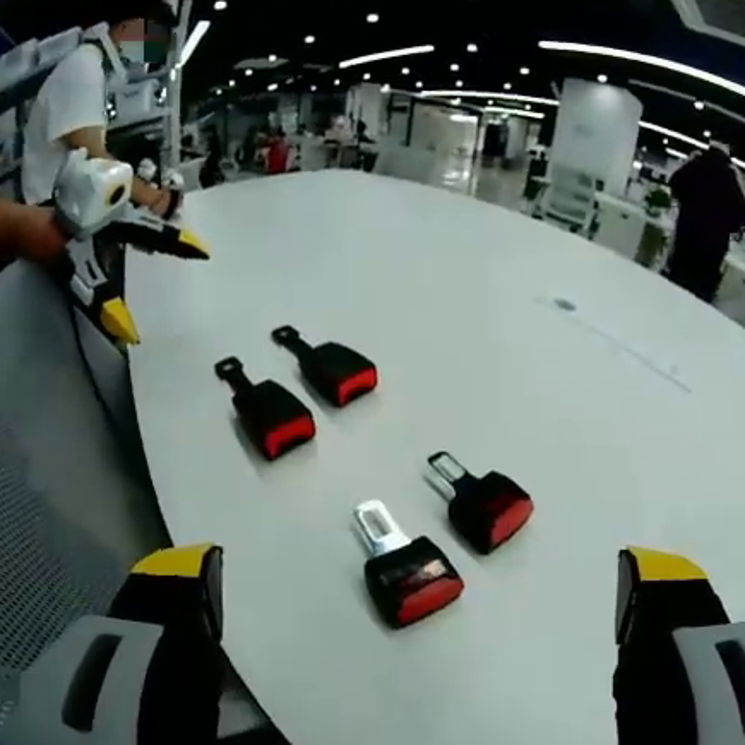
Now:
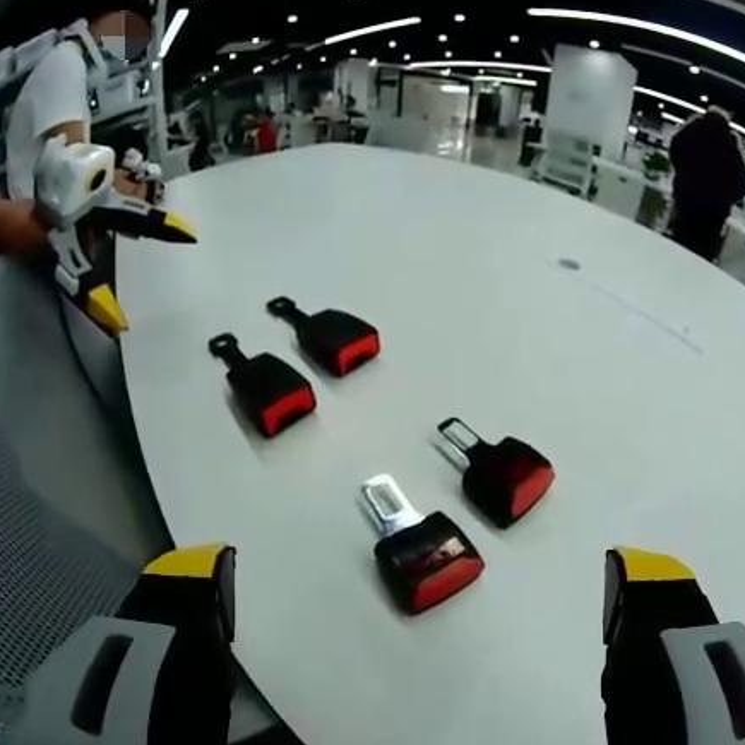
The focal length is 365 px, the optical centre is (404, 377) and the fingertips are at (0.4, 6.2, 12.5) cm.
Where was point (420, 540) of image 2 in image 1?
[406, 560]
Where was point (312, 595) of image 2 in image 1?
[305, 608]
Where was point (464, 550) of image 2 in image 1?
[446, 572]
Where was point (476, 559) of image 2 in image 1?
[457, 580]
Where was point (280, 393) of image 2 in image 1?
[282, 419]
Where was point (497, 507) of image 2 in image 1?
[479, 535]
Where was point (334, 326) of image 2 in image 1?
[335, 358]
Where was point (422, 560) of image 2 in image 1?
[407, 579]
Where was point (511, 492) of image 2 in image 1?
[492, 521]
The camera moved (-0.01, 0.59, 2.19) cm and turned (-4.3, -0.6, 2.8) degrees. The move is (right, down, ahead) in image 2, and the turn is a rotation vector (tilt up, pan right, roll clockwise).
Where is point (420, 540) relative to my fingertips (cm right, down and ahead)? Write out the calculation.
In image 1: (406, 560)
Lens distortion: too large to triangulate
Depth ≈ 19.2 cm
Right of the camera ≈ 0.9 cm
Down from the camera ≈ 9.2 cm
Offset = (right, down, depth) − fingertips = (0.9, 9.2, 19.2) − (0.4, 6.2, 12.5) = (0.5, 3.0, 6.7) cm
Would the fingertips close on that exact spot? no
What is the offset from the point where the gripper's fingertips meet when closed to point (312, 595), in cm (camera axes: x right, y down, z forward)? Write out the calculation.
In image 1: (305, 608)
Lens distortion: too large to triangulate
Depth ≈ 18.6 cm
Right of the camera ≈ -5.5 cm
Down from the camera ≈ 13.1 cm
Offset = (right, down, depth) − fingertips = (-5.5, 13.1, 18.6) − (0.4, 6.2, 12.5) = (-5.9, 6.9, 6.1) cm
Would the fingertips close on that exact spot? no
